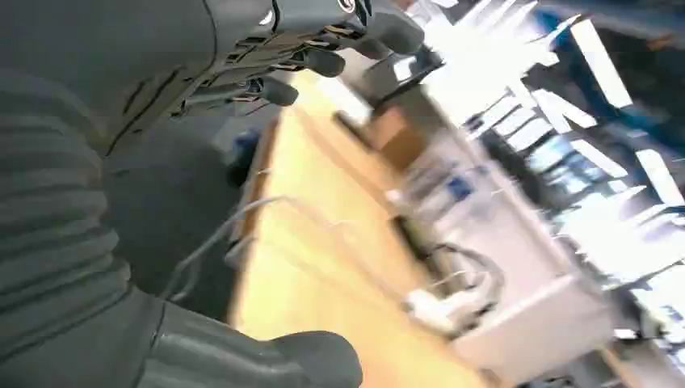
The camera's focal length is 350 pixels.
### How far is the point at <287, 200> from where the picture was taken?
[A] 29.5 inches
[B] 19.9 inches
B

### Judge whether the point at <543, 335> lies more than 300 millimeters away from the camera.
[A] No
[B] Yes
B

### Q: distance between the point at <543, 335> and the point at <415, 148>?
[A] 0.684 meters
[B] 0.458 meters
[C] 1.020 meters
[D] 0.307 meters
A

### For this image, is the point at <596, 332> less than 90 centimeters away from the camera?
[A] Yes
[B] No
A

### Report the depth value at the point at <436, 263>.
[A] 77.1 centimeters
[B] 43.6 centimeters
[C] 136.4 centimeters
A

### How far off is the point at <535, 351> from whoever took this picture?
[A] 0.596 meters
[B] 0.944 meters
A

